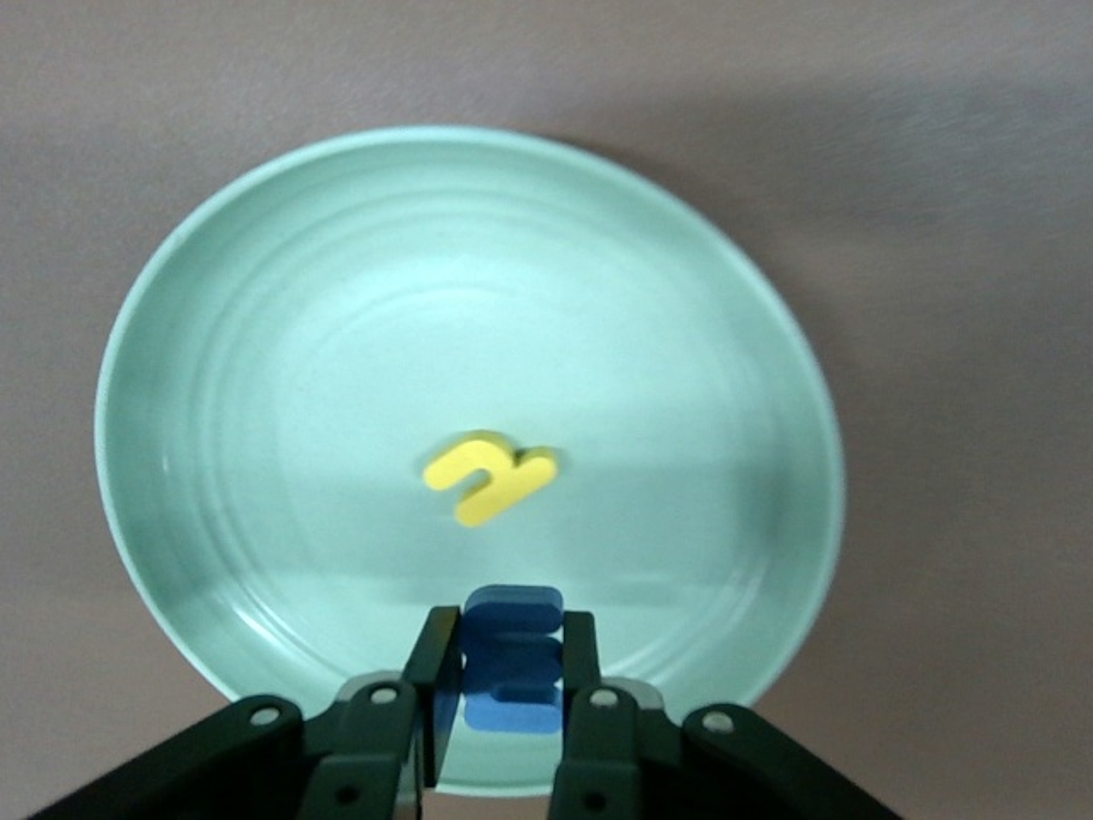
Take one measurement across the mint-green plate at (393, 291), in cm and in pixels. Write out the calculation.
True size ≈ 19.0 cm
Opposite edges: (96, 416), (835, 426)
Size in pixels = √((835 − 96)² + (426 − 416)²) = 739 px
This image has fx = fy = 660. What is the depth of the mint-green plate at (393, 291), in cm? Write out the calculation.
Distance from the camera = focal length × true size / size in pixels = 660 × 19.0 / 739 = 17.0 cm
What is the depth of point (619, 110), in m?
0.163
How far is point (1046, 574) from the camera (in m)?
0.202
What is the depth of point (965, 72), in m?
0.156
